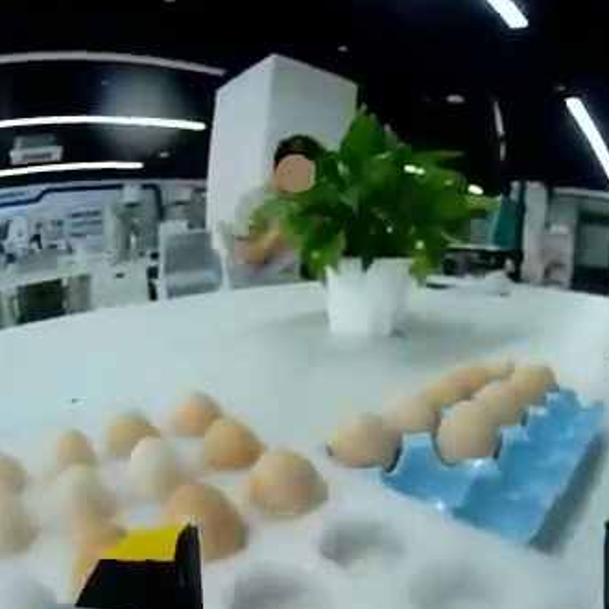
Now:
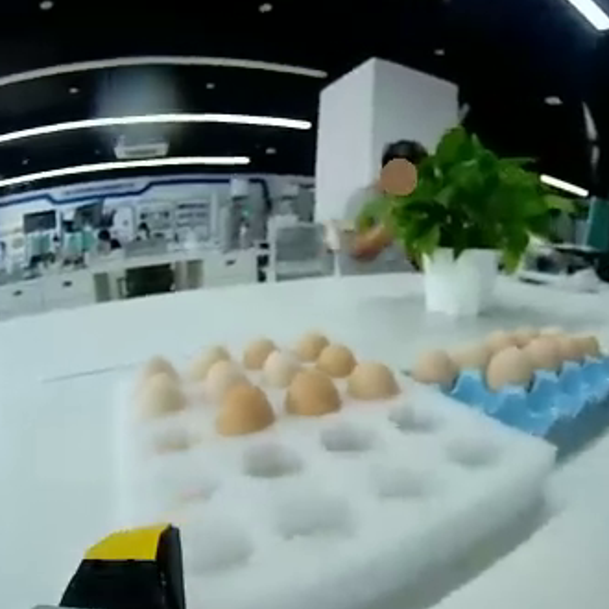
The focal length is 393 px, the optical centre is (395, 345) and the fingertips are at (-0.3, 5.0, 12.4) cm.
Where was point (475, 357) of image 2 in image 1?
[415, 414]
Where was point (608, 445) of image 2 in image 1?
[594, 510]
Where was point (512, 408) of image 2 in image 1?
[483, 494]
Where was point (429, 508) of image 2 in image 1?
out of view
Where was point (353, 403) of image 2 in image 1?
[264, 525]
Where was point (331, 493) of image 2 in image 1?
out of view
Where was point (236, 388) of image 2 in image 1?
[92, 518]
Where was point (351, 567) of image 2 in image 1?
out of view
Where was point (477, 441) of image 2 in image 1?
[453, 575]
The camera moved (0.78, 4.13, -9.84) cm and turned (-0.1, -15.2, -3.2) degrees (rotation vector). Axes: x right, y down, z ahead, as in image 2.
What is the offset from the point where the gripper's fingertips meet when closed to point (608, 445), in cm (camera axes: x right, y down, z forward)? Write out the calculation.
In image 1: (594, 510)
Lens distortion: large, but it has little effect on this depth
Without the rotation = (594, 510) rotated by (0.1, 15.2, 3.2) degrees = (737, 558)
Parallax in x = 737 - 608 = 129 px
Pixels from centre = 737 - 395 = 342 px
Depth = (focal length × move right - pixels from centre × move ahead) / parallax = (393 × 0.78 - 342 × (-9.84)) / 129 = (306.54 - (-3365.28)) / 129 = 3671.82 / 129 = 28.5 cm
Right of the camera ≈ 17.7 cm
Down from the camera ≈ 8.4 cm
Offset = (right, down, depth) - fingertips = (17.7, 8.4, 28.5) - (-0.3, 5.0, 12.4) = (18.0, 3.4, 16.1) cm
Between the fingers? no
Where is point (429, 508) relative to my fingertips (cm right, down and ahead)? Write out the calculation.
In image 1: out of view, so can't triangulate
Depth ≈ 17.9 cm
Right of the camera ≈ 1.7 cm
Down from the camera ≈ 7.9 cm
Offset = (right, down, depth) - fingertips = (1.7, 7.9, 17.9) - (-0.3, 5.0, 12.4) = (2.0, 2.9, 5.5) cm
Between the fingers? no
